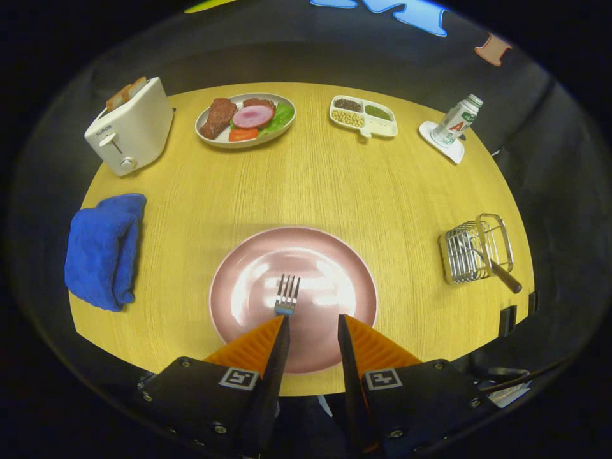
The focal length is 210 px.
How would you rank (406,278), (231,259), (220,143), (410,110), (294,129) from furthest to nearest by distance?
1. (410,110)
2. (294,129)
3. (220,143)
4. (406,278)
5. (231,259)

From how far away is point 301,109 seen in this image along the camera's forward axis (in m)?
0.404

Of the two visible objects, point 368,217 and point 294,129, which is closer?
point 368,217

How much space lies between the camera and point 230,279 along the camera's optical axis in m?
0.231

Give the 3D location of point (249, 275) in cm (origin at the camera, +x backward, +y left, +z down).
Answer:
(-24.1, 6.9, 6.3)

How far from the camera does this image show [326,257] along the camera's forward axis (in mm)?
260

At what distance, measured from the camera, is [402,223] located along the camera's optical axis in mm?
307

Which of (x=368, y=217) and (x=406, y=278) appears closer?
(x=406, y=278)

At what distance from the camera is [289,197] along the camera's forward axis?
0.993 feet

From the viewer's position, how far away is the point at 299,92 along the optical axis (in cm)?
44.4

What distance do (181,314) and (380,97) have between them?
760mm

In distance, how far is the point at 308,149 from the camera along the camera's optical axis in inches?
13.73

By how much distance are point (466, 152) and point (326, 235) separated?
54.3cm

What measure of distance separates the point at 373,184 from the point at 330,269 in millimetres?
185

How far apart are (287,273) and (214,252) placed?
0.331ft

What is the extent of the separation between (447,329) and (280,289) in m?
0.272

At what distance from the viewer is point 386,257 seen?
279 mm

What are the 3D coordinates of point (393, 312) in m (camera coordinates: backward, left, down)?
(-0.246, -0.119, 0.130)

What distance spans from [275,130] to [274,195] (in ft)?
0.498

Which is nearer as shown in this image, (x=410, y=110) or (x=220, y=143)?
(x=220, y=143)

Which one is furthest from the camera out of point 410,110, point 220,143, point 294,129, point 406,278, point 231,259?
point 410,110

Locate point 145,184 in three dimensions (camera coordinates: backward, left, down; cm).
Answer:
(-28.4, 28.7, -9.5)

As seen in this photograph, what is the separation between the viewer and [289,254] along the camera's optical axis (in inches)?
10.11
